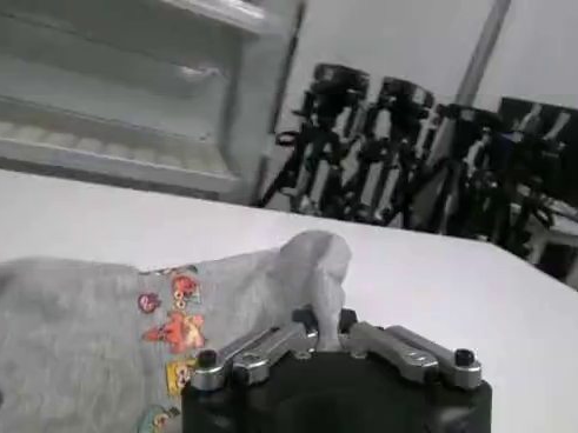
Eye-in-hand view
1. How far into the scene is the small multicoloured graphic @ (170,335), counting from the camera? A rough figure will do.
I'd estimate 10 inches.
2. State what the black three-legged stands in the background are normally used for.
They are normally used to hold cameras or similar equipment steady.
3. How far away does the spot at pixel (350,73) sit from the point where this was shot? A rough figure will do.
Estimated at 39 inches.
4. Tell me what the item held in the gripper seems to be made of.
Soft fabric
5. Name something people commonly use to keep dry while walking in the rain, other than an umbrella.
A raincoat
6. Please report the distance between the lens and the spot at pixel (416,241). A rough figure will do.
Depth: 26 inches.
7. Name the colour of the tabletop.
The tabletop is white.
